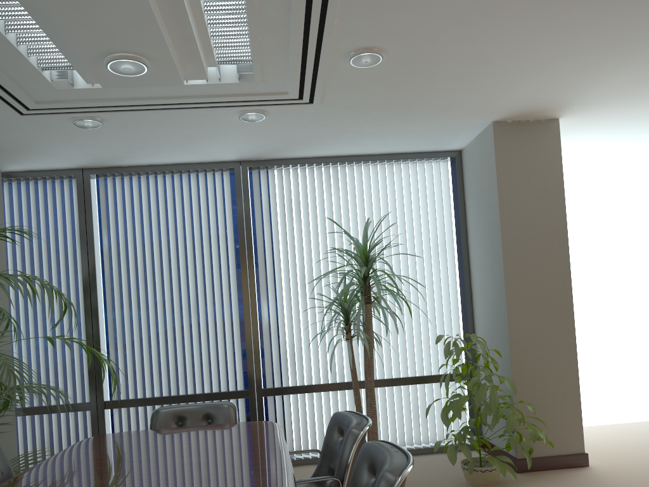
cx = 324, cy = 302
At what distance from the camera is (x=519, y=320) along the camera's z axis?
190 inches

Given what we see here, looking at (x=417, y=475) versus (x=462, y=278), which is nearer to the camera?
(x=417, y=475)

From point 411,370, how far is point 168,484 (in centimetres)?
356

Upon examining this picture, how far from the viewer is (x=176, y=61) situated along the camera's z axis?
3017mm

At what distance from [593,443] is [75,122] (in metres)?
5.48

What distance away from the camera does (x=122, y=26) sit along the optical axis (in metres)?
2.57

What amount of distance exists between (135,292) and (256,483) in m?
3.53

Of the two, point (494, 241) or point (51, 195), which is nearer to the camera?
point (494, 241)

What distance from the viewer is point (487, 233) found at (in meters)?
5.14

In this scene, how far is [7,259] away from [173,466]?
3727mm

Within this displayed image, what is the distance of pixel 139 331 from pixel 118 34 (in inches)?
135

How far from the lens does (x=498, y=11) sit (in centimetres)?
302

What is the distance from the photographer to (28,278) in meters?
3.58

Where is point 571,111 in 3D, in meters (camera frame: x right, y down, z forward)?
(2.09, -1.62, 4.73)

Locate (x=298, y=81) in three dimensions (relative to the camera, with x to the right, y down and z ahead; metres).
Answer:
(-0.17, -1.47, 3.71)

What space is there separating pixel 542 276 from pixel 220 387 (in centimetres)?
322

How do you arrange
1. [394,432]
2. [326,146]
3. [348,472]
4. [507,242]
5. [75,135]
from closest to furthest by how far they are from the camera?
[348,472] → [75,135] → [507,242] → [326,146] → [394,432]

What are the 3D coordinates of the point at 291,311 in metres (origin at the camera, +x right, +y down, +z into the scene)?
(-0.33, 0.08, 5.62)

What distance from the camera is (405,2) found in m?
2.86

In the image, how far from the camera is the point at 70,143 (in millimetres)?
4670

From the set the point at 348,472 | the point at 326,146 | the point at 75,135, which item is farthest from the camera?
the point at 326,146

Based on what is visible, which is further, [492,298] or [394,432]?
[394,432]

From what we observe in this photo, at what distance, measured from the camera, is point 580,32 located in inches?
131
